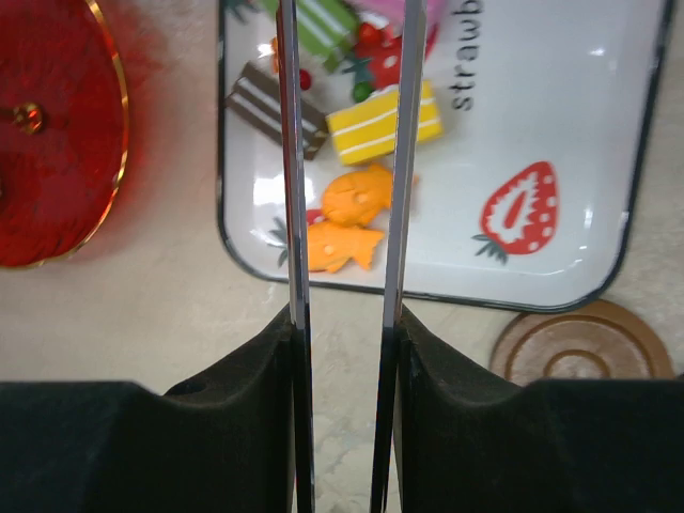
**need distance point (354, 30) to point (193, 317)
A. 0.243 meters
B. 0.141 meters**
A

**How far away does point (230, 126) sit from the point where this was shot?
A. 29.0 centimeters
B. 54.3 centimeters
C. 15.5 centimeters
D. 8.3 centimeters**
A

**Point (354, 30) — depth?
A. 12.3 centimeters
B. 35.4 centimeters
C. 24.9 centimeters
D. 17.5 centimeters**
C

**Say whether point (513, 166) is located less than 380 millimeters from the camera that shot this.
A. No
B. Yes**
B

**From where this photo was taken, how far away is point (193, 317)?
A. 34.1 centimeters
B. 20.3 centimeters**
A

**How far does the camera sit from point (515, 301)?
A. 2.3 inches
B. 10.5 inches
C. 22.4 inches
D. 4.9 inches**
B

